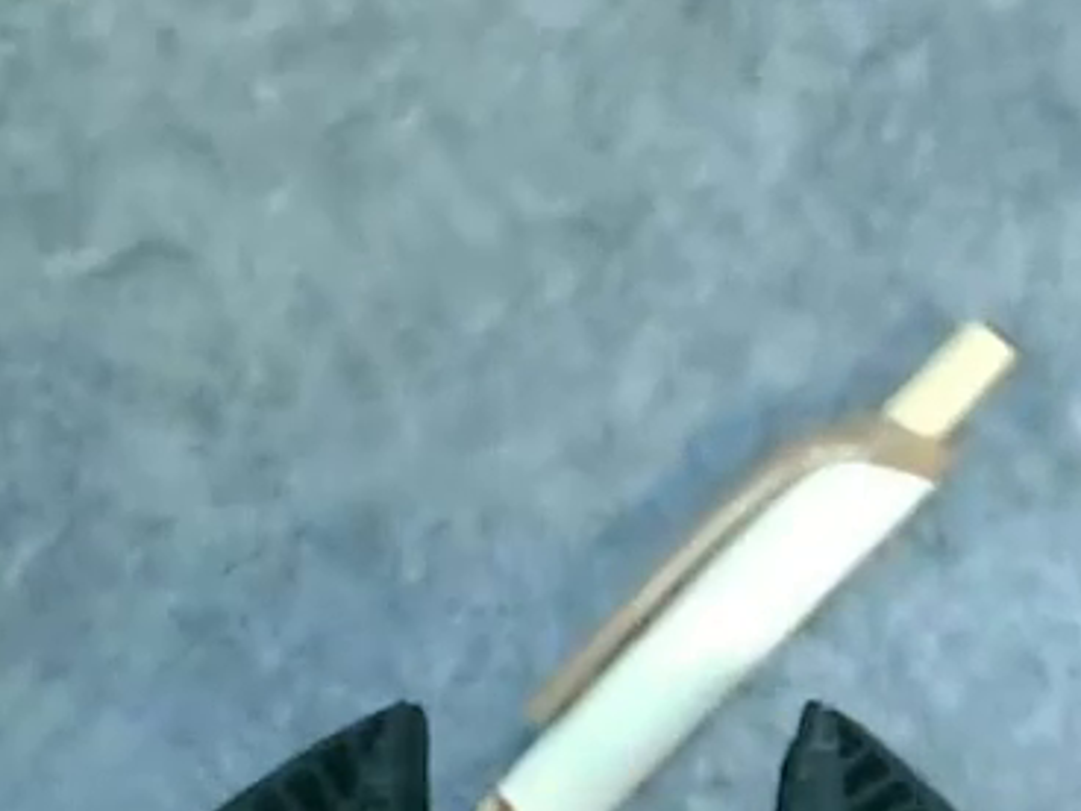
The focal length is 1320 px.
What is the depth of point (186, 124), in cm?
14.1
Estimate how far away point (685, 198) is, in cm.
13.1
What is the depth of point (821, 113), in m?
0.127
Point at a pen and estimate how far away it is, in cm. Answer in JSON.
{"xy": [729, 618], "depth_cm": 13.3}
